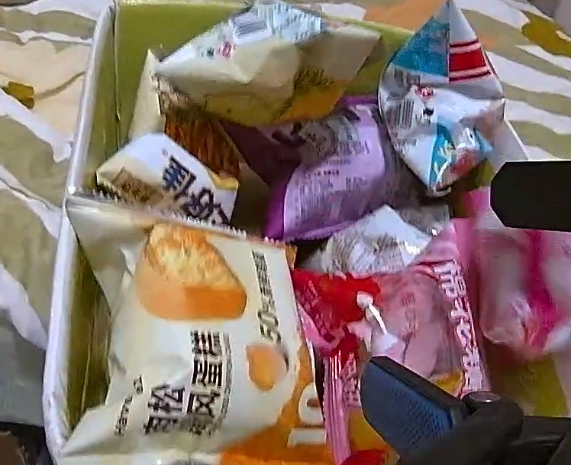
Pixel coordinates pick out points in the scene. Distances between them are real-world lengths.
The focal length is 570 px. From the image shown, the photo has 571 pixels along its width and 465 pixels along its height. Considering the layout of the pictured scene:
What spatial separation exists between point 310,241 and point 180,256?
176mm

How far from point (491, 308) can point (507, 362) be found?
2.7cm

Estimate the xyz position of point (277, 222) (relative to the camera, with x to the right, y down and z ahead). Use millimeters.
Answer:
(-5, -6, 337)

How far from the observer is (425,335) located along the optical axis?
0.238 meters

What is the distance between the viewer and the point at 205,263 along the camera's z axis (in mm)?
188

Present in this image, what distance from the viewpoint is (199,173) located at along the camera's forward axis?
304mm

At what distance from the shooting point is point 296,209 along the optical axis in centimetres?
33.7

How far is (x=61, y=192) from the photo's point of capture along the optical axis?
23.55 inches

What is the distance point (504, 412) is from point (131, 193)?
0.729ft

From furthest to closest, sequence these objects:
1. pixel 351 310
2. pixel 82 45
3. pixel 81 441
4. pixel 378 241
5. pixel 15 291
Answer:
1. pixel 82 45
2. pixel 15 291
3. pixel 378 241
4. pixel 351 310
5. pixel 81 441

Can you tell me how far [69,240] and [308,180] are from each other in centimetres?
17.1

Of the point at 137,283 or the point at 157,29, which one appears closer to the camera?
the point at 137,283

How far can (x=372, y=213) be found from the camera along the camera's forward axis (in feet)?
1.109

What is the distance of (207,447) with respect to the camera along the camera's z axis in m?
0.168

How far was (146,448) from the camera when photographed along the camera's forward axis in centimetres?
16.2

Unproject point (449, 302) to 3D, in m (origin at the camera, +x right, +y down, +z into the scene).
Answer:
(0.072, 0.030, 0.241)

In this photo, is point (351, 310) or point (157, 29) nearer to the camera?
point (351, 310)

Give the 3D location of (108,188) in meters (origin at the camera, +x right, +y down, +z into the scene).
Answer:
(-0.086, -0.022, 0.267)

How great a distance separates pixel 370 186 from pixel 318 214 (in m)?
0.037

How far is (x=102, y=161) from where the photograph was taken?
27.9 cm

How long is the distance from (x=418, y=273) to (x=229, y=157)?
156 mm

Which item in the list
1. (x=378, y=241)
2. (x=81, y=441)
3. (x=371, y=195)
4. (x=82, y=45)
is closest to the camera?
(x=81, y=441)

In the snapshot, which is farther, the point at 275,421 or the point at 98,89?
the point at 98,89
